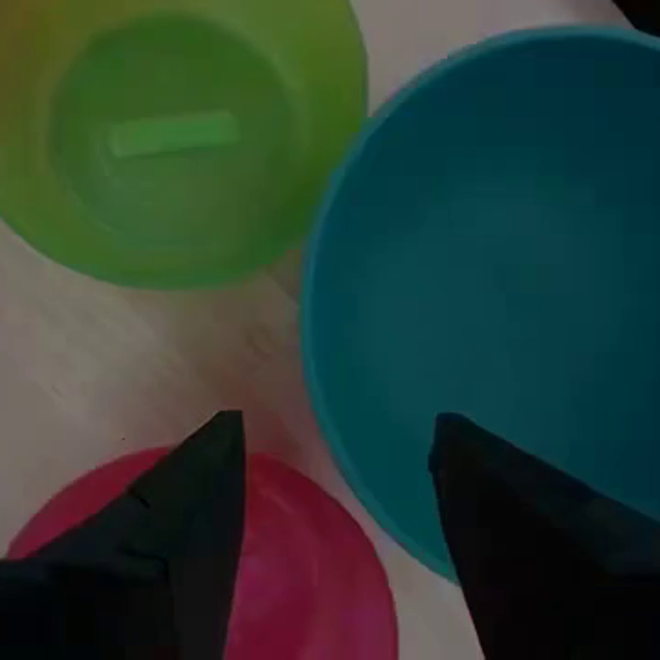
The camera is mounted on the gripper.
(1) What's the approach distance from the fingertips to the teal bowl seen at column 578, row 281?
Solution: 110 mm or so.
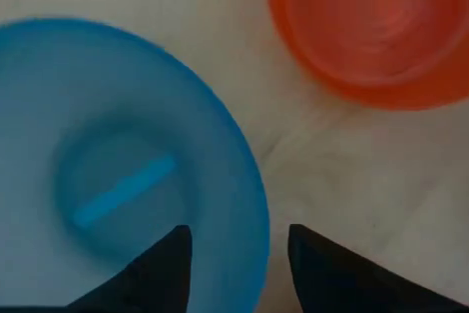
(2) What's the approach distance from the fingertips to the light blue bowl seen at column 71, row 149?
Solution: 95 mm or so.
